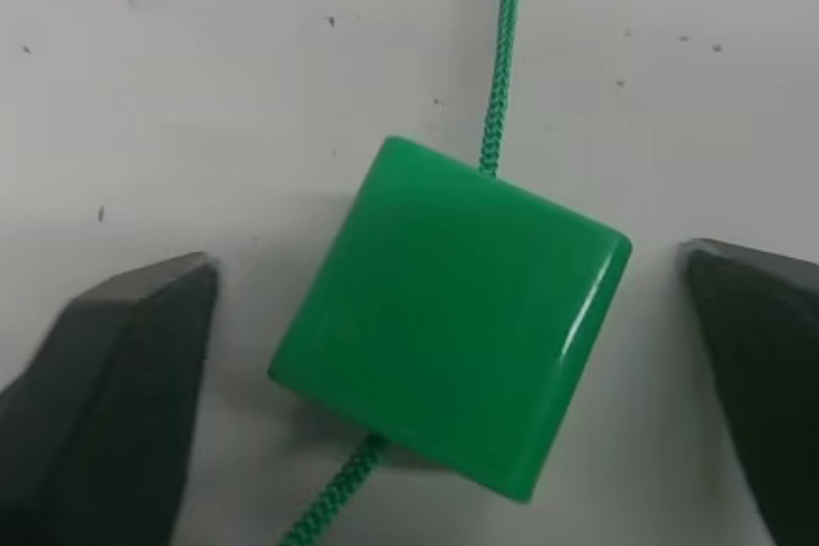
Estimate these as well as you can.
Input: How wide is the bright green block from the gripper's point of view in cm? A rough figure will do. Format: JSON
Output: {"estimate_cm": 3}
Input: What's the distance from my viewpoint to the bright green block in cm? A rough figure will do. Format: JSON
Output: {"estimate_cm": 8}
